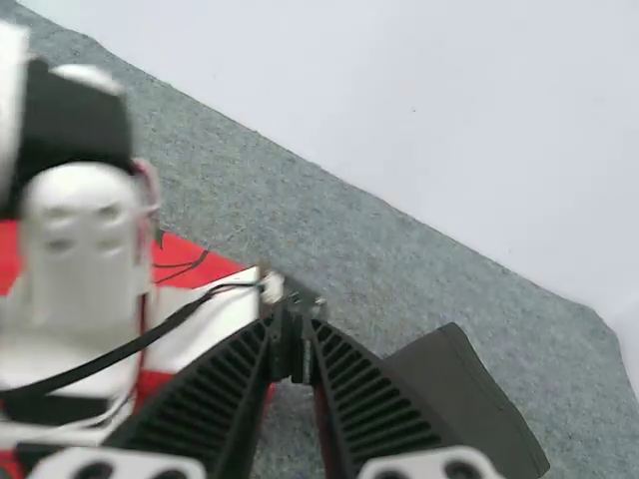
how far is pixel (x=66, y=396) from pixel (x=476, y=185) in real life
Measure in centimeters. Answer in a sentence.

distance from pixel (x=476, y=185) to pixel (x=66, y=396) is roughly 53.4cm

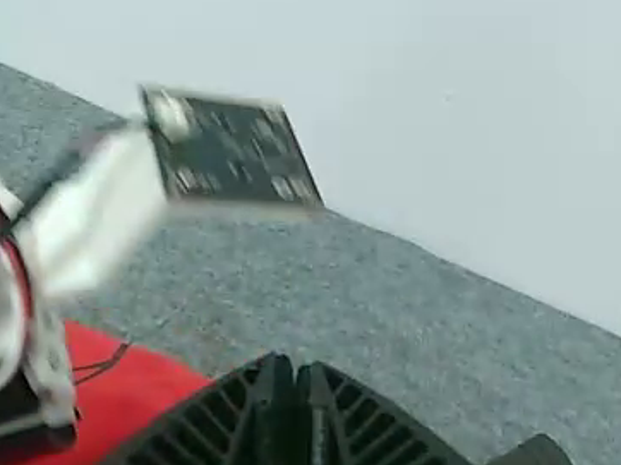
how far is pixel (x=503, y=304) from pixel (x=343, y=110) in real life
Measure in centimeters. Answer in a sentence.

distance from pixel (x=343, y=110) to pixel (x=503, y=304) is roughly 20.7cm

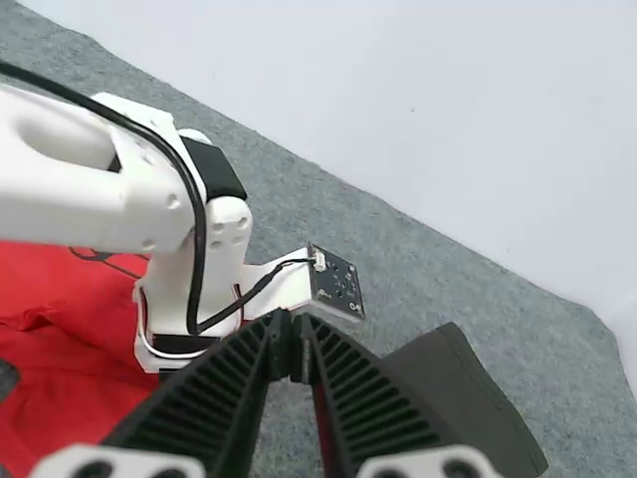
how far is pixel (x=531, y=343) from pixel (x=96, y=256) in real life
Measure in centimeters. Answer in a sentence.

distance from pixel (x=96, y=256) to pixel (x=531, y=343) is roughly 49.0cm

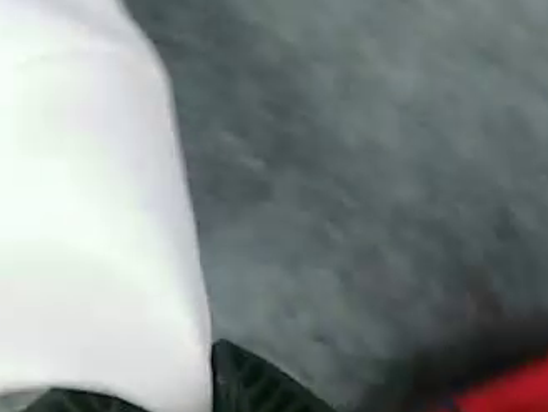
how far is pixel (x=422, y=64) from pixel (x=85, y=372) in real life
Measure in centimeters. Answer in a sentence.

distance from pixel (x=85, y=372) to pixel (x=422, y=64) is roughly 21.9cm

